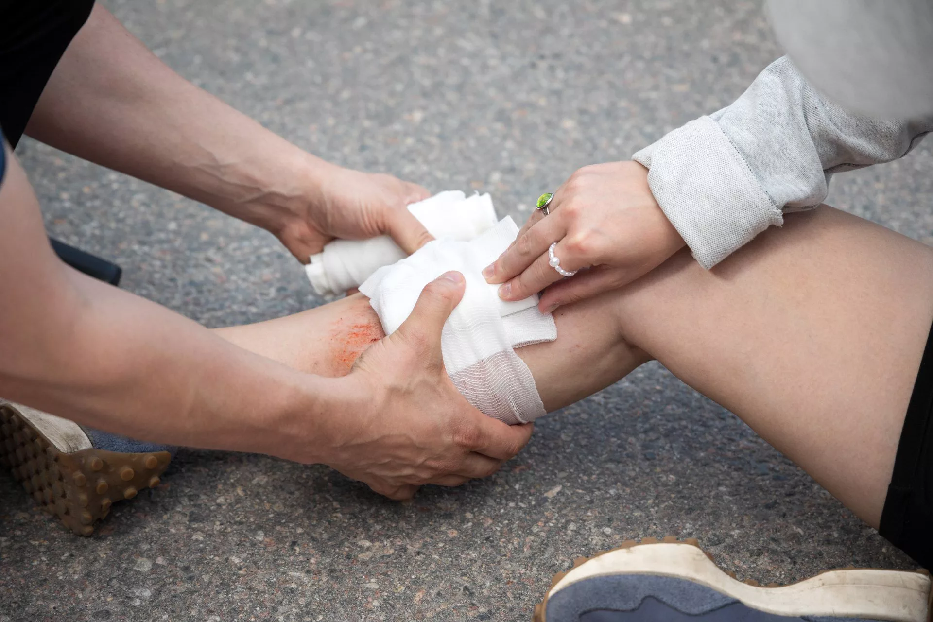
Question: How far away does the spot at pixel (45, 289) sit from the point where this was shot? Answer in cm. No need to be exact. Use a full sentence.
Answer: In camera coordinates, the spot at pixel (45, 289) has a depth of 75 cm.

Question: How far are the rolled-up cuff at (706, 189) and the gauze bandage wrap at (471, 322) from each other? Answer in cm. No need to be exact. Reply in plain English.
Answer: Straight-line distance, the rolled-up cuff at (706, 189) to the gauze bandage wrap at (471, 322): 21 cm.

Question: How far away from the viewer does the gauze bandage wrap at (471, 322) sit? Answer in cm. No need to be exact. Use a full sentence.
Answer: The photo places the gauze bandage wrap at (471, 322) at a depth of 97 cm.

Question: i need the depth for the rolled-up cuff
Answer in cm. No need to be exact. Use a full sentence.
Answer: The rolled-up cuff has a depth from the camera of 90 cm.

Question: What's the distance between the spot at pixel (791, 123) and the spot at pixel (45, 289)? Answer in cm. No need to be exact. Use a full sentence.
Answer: From the spot at pixel (791, 123) to the spot at pixel (45, 289) it is 53 cm.

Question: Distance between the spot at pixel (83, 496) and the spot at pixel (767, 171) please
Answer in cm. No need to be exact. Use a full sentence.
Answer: The actual distance between the spot at pixel (83, 496) and the spot at pixel (767, 171) is close to 59 cm.

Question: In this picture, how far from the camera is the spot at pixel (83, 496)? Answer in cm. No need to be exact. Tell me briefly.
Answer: The depth of the spot at pixel (83, 496) is 99 cm.

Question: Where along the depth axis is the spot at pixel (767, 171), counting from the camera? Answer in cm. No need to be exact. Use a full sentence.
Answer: The spot at pixel (767, 171) appears at a camera distance of 90 cm.

